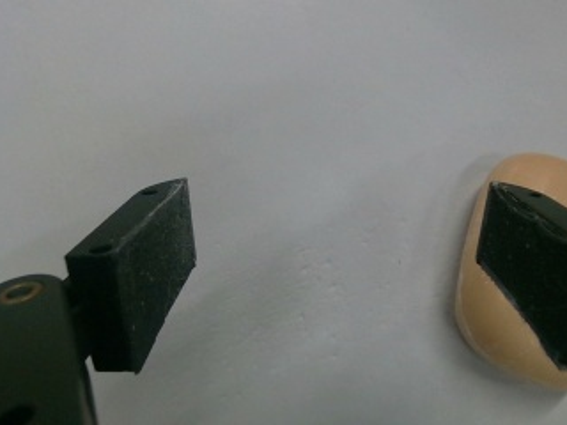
[INFO] camera depth of point x=479, y=347: 12.6 cm.
[INFO] nearest to cam (point x=360, y=209|point x=424, y=71): Point x=360, y=209.
[INFO] point x=479, y=347 to point x=179, y=57 dist: 17.8 cm.
